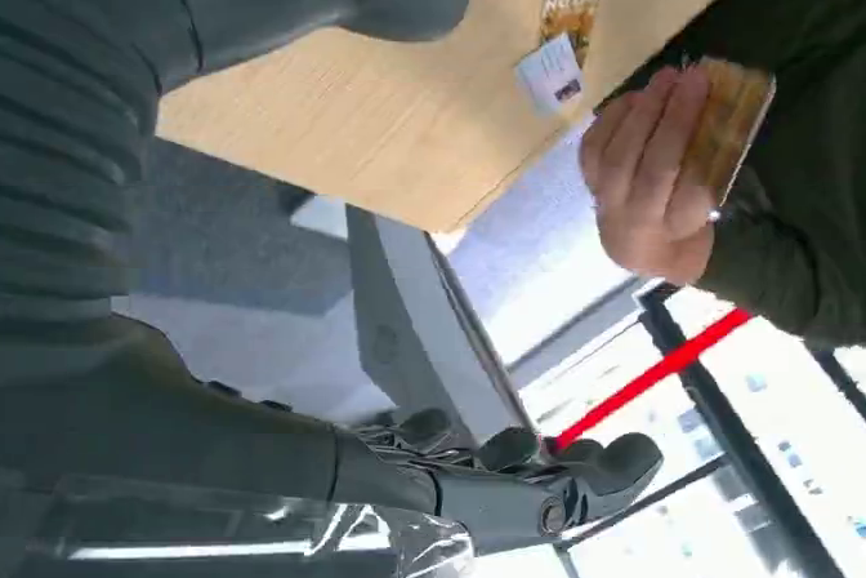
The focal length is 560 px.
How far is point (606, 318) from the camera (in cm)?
337.2
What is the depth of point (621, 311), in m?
3.347
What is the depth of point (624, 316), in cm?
333.8
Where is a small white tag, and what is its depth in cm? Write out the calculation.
Pixel: (549, 74)
Edge pixels: (529, 92), (576, 61)
Apparent span = sqrt((576 - 529)**2 + (92 - 61)**2) = 56 px
Physical span ~ 5.0 cm
Distance = focal length * physical span / apparent span = 560 * 5.0 / 56 = 50.0 cm
